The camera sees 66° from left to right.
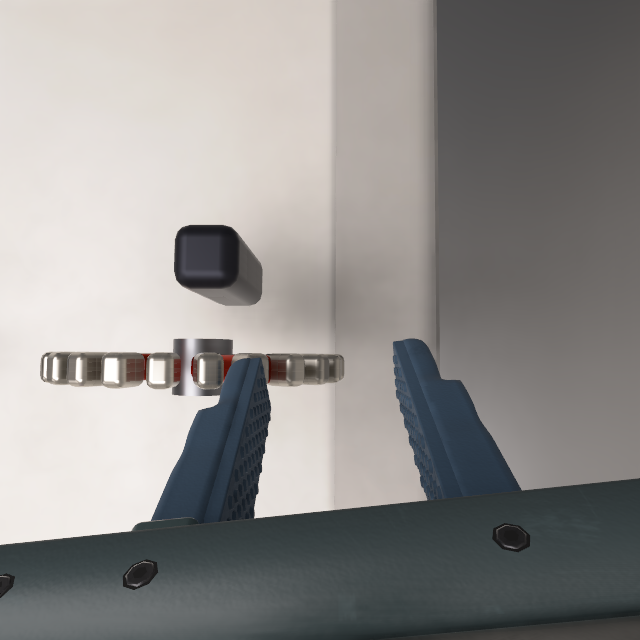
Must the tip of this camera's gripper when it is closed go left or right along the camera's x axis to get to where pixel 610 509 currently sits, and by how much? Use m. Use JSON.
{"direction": "right", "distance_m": 0.036}

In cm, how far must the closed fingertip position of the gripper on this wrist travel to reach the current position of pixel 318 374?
2.3

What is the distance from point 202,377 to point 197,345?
0.051 m

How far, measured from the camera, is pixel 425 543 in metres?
0.066

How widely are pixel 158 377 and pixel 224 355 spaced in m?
0.037

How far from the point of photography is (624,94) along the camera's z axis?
341 millimetres

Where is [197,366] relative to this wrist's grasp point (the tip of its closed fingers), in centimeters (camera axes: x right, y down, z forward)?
(-4.3, -0.3, -0.3)

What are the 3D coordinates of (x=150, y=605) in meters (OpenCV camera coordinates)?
(-0.022, 0.036, 0.063)

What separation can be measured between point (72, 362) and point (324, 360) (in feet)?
0.287

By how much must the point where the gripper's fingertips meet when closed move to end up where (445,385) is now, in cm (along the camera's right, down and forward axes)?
(2.9, -0.1, -3.6)

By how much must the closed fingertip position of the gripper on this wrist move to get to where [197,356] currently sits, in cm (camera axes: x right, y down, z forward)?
(-4.4, -0.6, 0.0)

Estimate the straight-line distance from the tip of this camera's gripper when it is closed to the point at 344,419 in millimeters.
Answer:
185

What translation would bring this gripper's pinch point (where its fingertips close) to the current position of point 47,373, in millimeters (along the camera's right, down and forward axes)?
(-100, 1, 12)

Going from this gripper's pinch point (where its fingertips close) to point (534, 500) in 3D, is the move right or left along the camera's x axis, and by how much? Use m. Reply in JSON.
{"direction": "right", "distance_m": 0.027}

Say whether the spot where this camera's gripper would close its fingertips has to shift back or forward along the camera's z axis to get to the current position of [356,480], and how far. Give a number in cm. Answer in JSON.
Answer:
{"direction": "forward", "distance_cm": 17.4}

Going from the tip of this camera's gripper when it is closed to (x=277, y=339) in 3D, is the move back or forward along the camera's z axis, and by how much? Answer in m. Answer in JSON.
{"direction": "forward", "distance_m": 0.187}

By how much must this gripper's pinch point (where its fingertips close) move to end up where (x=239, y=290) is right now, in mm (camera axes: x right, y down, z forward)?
(-43, -33, 80)

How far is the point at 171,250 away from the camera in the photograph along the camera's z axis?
35.6 centimetres

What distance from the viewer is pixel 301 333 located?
0.350 m

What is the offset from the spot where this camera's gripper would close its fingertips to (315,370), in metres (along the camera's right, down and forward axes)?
(-0.005, 0.001, 0.023)
